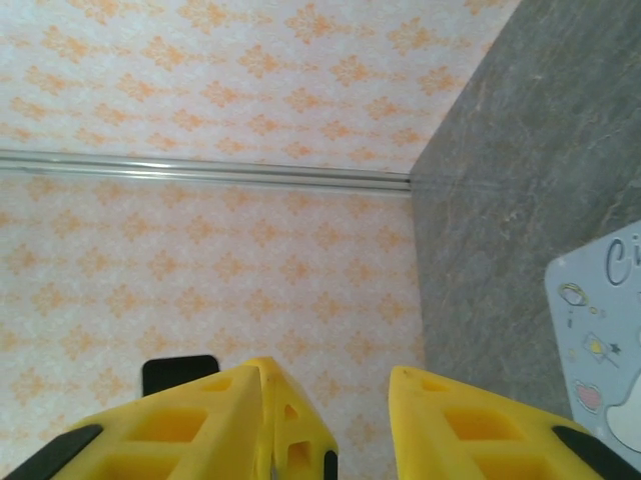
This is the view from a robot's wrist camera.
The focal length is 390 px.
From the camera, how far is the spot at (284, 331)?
~70.9 cm

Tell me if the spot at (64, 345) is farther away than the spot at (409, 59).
Yes

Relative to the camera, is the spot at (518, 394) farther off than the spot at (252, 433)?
Yes

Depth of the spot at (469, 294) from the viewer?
~50.1 cm

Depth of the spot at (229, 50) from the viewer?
~50.4 cm

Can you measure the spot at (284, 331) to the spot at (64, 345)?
~37.4 cm

